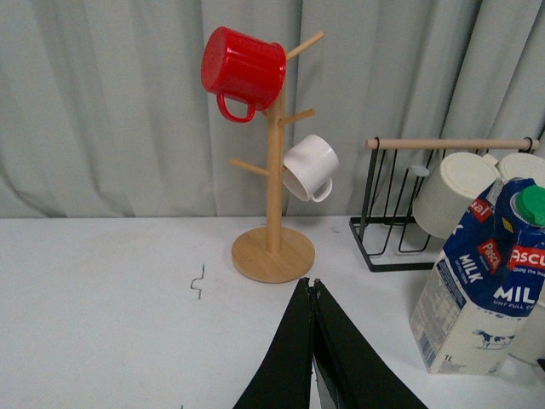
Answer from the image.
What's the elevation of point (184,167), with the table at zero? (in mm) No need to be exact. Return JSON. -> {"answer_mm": 108}
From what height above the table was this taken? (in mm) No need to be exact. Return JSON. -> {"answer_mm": 340}
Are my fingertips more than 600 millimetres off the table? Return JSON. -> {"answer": false}
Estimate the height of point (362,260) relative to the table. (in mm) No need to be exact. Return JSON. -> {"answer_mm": 0}
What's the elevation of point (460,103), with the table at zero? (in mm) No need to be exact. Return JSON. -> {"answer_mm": 213}
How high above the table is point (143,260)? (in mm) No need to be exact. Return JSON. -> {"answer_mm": 0}
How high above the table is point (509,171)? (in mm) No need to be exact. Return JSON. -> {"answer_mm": 161}
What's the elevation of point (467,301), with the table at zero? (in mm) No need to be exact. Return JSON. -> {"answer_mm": 112}
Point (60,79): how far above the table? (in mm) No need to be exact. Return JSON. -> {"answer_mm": 244}
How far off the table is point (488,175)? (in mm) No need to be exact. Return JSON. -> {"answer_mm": 160}
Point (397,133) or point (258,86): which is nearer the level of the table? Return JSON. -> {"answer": "point (397,133)"}
